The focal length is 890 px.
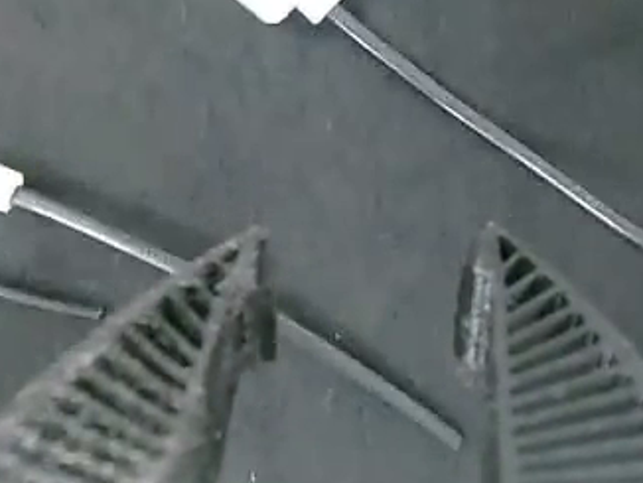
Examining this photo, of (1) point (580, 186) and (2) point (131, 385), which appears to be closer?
(2) point (131, 385)

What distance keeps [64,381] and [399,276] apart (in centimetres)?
14.3

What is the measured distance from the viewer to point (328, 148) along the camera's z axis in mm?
233

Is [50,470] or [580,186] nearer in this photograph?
[50,470]

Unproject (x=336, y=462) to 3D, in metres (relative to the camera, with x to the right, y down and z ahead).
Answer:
(0.004, 0.056, 0.238)

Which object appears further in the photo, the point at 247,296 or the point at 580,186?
the point at 580,186

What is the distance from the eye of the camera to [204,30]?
23.1 cm

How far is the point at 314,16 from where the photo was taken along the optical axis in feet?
0.73

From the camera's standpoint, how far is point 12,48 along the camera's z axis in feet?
0.76

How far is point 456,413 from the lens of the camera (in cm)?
23.8

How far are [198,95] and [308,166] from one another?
3.4 cm

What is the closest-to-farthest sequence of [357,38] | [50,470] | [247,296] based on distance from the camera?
[50,470] → [247,296] → [357,38]

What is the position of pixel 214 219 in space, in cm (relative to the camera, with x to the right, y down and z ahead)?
(-2.8, -0.6, 23.4)

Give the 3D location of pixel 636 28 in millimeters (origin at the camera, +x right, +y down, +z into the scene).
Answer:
(84, -56, 232)

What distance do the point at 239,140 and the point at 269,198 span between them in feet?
0.06

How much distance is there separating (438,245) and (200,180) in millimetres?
65

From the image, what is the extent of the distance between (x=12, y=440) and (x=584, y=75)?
0.18 meters

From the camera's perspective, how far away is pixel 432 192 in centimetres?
23.4

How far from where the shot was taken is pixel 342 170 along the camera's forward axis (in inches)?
9.19

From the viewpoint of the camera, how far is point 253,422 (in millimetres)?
237

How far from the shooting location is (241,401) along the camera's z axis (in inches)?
9.33

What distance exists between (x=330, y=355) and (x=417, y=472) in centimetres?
3.7

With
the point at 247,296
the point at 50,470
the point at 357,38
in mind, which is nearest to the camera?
the point at 50,470
